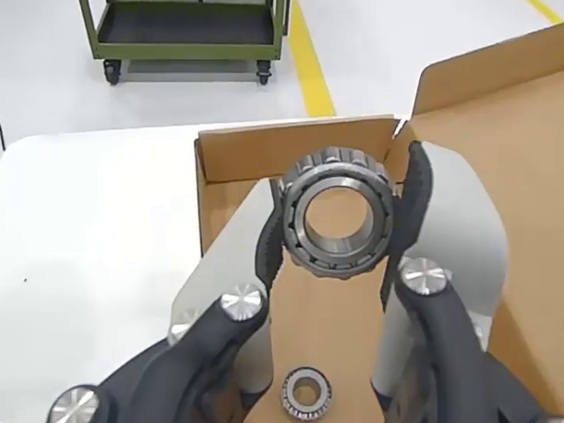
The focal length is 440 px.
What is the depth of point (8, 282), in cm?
38.1
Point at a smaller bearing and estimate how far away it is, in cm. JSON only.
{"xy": [307, 394], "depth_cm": 32.9}
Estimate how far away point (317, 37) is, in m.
1.794
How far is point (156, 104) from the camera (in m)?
1.463
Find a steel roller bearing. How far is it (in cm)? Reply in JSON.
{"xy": [337, 219], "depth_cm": 44.3}
